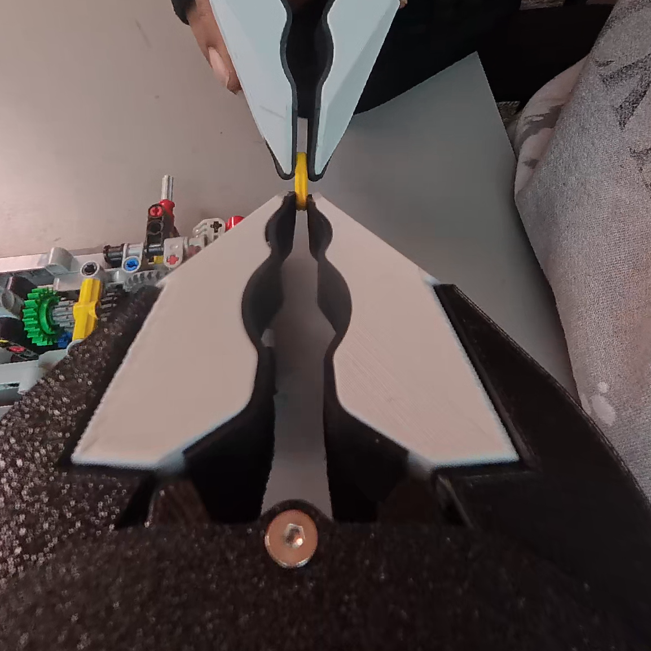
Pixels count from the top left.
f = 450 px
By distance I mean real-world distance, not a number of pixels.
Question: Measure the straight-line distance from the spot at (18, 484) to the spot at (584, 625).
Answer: 6.8 centimeters

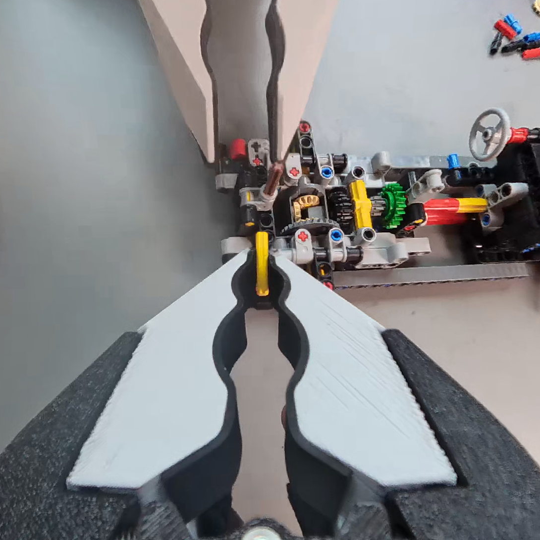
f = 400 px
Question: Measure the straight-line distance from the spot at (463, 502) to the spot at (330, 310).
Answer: 5.2 centimeters

